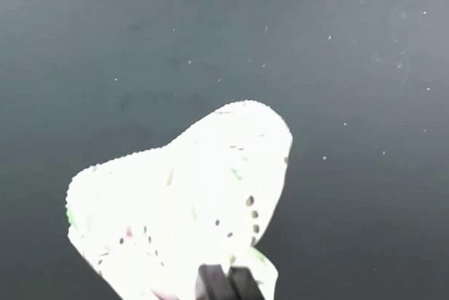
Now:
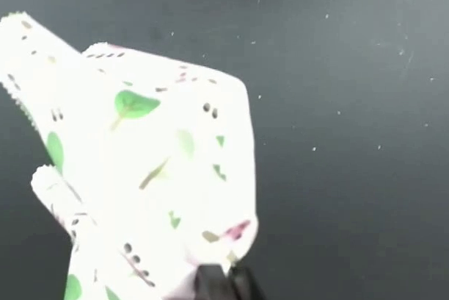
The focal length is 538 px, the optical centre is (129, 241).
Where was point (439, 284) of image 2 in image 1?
[443, 271]
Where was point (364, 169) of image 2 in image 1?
[370, 172]
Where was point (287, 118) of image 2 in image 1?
[298, 131]
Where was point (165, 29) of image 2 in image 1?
[181, 57]
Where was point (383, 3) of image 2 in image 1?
[379, 21]
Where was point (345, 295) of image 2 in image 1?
[359, 286]
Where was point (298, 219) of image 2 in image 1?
[312, 220]
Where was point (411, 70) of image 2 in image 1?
[408, 80]
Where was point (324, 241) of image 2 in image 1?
[337, 238]
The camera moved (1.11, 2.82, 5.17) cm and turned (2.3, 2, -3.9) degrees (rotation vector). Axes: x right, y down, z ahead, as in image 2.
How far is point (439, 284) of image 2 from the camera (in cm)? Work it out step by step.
Same point in image 1: (443, 271)
Lens distortion: small
Without the rotation = (443, 271) rotated by (-2.3, -2, 3.9) degrees = (416, 312)
Parallax in y = 312 − 284 = 28 px
Pixels from centre = 312 − 241 = 71 px
Depth = (focal length × move down − pixels from centre × move ahead) ÷ parallax = (538 × 2.82 − 71 × 5.17) ÷ 28 = (1517.16 − 367.07) ÷ 28 = 1150.09 ÷ 28 = 41.1 cm
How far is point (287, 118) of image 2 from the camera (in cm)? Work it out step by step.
Same point in image 1: (298, 131)
Lens distortion: small
Without the rotation = (298, 131) rotated by (-2.3, -2, 3.9) degrees = (283, 165)
Parallax in y = 165 − 118 = 47 px
Pixels from centre = 165 − 241 = -76 px
Depth = (focal length × move down − pixels from centre × move ahead) ÷ parallax = (538 × 2.82 − (-76) × 5.17) ÷ 47 = (1517.16 − (-392.92)) ÷ 47 = 1910.08 ÷ 47 = 40.6 cm
